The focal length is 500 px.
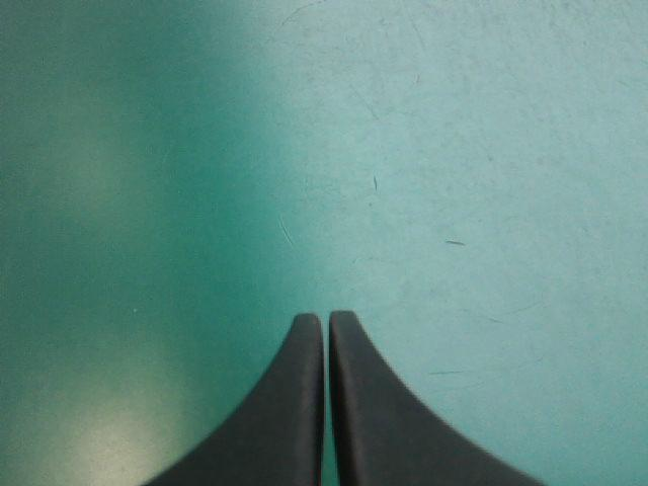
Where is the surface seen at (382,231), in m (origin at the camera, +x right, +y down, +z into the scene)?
(0.032, 0.007, 0.255)

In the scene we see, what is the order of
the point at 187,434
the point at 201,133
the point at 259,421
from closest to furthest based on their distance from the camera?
the point at 259,421
the point at 187,434
the point at 201,133

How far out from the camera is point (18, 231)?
0.263 meters

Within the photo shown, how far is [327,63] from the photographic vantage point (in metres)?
0.289

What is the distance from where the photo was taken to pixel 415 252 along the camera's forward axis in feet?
0.824

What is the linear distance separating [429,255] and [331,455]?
10.3 cm

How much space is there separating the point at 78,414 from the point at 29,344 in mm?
42

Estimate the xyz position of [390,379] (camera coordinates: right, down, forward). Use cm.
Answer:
(1.2, 2.8, 8.6)

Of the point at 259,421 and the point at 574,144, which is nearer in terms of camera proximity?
the point at 259,421

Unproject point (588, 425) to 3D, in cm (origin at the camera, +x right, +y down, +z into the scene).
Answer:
(11.9, 9.2, 22.3)

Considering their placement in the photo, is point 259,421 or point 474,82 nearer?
point 259,421

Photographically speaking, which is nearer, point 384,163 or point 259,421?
point 259,421

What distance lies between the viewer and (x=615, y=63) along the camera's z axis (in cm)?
28.1

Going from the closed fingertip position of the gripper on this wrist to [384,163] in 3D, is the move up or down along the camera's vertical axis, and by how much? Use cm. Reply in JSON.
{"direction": "up", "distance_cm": 6.1}

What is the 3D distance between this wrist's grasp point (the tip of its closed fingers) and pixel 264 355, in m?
0.125

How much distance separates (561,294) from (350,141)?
0.426 feet

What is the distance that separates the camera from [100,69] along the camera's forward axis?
0.964 ft

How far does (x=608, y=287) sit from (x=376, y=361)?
0.198 m

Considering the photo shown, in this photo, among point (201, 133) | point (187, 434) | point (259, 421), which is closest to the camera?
point (259, 421)

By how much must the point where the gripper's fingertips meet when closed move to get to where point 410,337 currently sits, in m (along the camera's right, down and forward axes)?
(0.041, 0.025, 0.118)

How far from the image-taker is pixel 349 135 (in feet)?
0.898

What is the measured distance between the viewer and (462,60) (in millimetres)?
286

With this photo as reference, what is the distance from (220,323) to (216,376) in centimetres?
2.4

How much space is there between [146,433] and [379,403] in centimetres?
18.7

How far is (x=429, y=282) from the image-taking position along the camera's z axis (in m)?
0.246

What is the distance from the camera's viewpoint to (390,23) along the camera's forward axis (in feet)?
0.970

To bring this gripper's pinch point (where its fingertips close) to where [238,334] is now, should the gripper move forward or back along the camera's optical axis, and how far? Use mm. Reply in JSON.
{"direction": "forward", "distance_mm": 121}
